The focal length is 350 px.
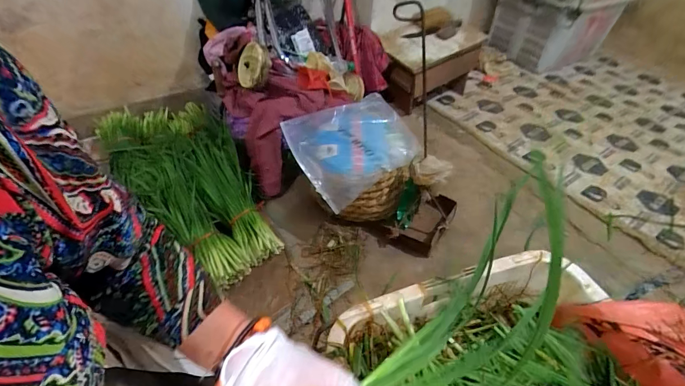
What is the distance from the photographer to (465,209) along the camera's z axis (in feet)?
4.310

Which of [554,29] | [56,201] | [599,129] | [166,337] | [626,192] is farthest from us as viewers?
[554,29]

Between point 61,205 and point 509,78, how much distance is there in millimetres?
2281

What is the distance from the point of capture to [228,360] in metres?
0.286

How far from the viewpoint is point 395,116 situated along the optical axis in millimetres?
1222

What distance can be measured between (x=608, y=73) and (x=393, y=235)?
2.077 m

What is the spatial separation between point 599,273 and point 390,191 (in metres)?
0.738

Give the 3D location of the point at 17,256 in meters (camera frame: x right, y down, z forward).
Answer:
(-0.139, 0.027, 0.151)

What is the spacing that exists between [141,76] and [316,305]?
1.092 m

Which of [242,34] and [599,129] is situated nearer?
[242,34]

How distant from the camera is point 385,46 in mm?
1787

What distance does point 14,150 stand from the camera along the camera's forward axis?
163mm

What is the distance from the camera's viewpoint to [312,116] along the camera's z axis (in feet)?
3.665

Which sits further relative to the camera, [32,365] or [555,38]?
[555,38]

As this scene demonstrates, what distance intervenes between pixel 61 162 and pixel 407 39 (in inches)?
67.40

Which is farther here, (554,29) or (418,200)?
(554,29)

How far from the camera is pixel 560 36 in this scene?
2018 mm

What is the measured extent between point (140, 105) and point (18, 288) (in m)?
1.531

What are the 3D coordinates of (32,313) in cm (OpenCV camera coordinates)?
(-13.8, 5.4, 15.7)

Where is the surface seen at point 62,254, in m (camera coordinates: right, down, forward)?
(-0.170, 0.037, 0.214)

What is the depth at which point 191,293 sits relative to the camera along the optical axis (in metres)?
0.310

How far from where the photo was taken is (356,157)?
1067 mm

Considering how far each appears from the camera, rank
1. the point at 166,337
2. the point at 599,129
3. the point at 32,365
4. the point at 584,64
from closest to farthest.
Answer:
the point at 32,365, the point at 166,337, the point at 599,129, the point at 584,64
